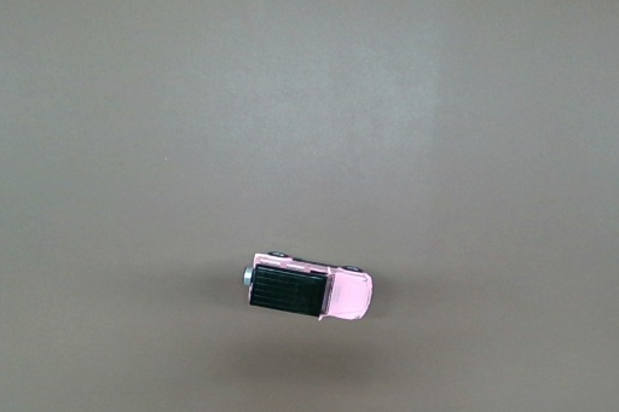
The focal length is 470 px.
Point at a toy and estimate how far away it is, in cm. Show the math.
Position in the image: (290, 284)
Edges: (245, 275), (370, 298)
Apparent span = sqrt((370 - 245)**2 + (298 - 275)**2) = 127 px
True span ~ 12.8 cm
Depth = focal length * true span / apparent span = 470 * 12.8 / 127 = 47.4 cm
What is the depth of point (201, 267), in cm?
50.9
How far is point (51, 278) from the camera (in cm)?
50.9
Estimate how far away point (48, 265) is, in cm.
50.6
